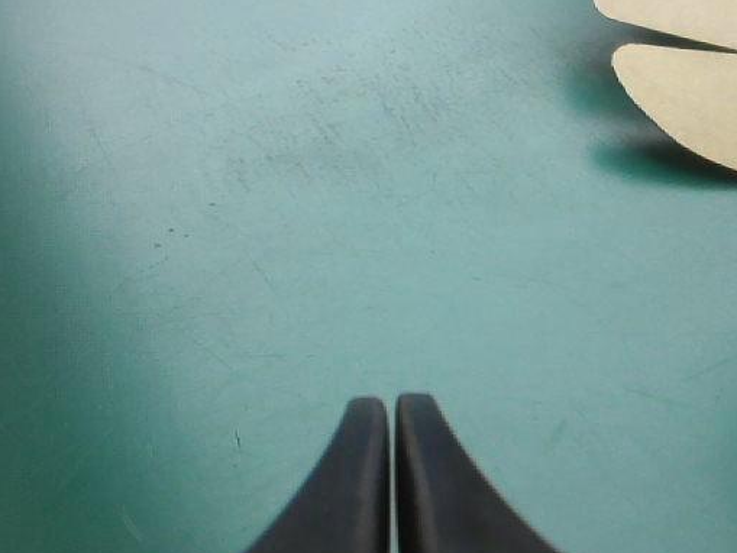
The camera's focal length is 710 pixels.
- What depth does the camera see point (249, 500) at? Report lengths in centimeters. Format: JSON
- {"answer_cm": 30.5}
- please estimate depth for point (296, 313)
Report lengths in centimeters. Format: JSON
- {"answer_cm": 37.2}
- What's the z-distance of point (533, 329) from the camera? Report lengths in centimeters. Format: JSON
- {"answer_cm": 36.0}
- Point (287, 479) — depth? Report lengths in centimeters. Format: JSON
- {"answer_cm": 31.1}
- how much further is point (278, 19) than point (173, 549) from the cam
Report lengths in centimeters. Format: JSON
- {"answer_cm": 28.2}
